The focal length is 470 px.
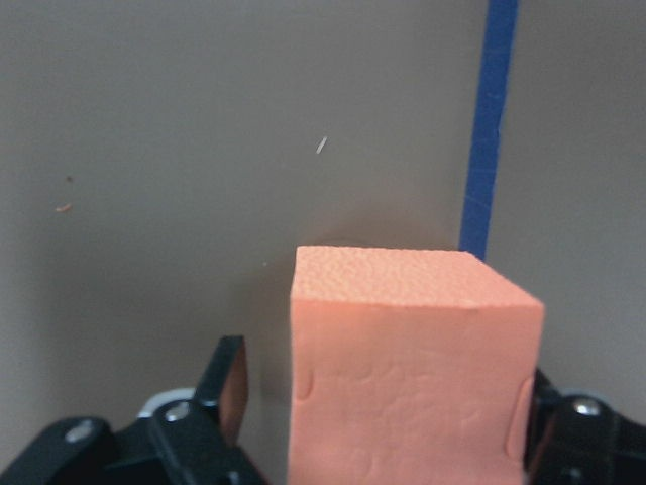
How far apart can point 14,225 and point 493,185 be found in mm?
164

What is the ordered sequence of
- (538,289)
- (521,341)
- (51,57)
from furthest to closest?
(538,289), (51,57), (521,341)

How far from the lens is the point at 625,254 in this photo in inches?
6.61

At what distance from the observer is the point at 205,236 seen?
0.163 m

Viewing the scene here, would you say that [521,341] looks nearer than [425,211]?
Yes

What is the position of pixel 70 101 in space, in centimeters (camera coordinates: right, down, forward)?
(-8.4, -4.5, 15.2)

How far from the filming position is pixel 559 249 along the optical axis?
16.7 cm

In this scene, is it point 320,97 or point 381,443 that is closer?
point 381,443

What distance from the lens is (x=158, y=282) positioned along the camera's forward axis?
0.547 ft

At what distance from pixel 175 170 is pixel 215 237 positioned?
26 mm

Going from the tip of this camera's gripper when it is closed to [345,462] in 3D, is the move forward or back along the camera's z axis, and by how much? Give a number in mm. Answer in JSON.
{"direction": "back", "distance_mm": 41}

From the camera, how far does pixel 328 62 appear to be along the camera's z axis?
0.151 meters

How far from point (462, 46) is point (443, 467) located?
0.406 ft

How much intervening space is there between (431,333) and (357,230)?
6.0 cm

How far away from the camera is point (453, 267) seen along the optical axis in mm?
146

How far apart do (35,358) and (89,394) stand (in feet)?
0.076

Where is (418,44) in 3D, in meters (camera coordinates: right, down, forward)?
(0.028, -0.062, 0.150)

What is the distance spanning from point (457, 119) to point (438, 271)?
0.170 ft

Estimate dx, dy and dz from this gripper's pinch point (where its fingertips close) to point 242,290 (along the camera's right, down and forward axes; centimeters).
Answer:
(-4.3, -2.1, 0.9)

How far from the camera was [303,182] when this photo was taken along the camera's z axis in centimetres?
15.9

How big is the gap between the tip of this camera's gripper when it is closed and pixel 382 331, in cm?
5.0

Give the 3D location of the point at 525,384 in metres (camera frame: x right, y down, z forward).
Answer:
(0.046, 0.034, 0.112)

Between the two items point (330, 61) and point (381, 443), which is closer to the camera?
point (381, 443)

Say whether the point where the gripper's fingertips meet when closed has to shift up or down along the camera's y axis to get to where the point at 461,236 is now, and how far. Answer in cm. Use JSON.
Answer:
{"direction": "up", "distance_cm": 4.0}

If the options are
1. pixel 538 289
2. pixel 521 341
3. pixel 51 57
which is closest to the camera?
pixel 521 341

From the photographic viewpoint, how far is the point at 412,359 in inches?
4.45

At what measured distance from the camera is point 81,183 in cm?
15.8
